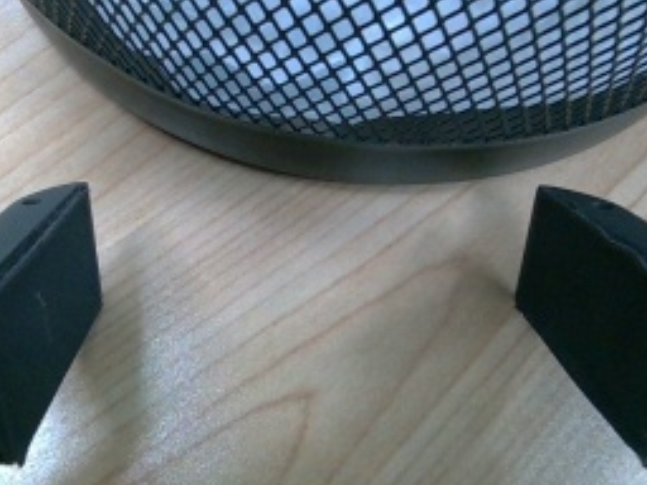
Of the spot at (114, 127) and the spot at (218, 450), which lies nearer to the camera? the spot at (218, 450)
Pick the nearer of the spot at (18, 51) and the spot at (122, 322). the spot at (122, 322)
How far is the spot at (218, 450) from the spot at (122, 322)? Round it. 0.03 metres
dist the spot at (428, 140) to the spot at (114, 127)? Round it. 0.06 metres
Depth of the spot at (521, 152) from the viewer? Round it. 0.10 metres
